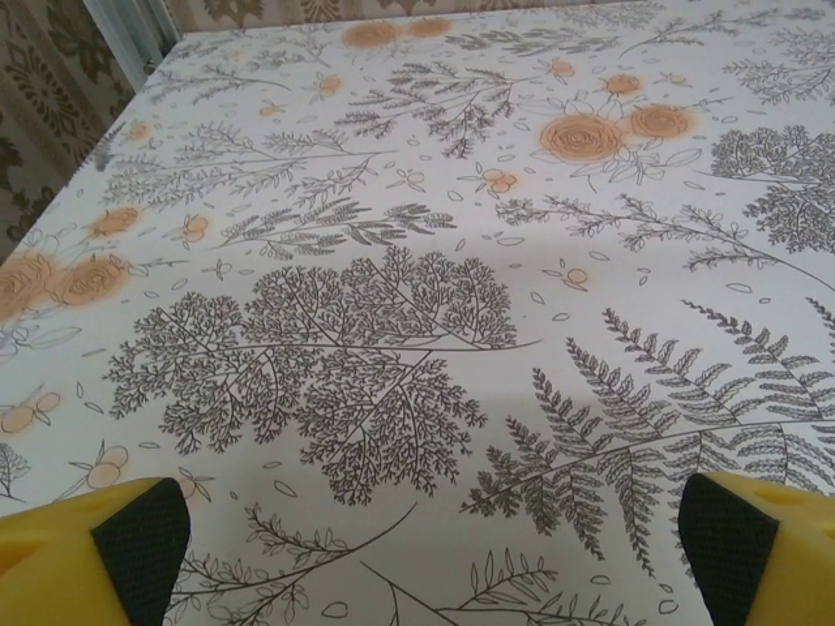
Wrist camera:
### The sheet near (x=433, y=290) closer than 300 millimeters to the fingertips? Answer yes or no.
yes

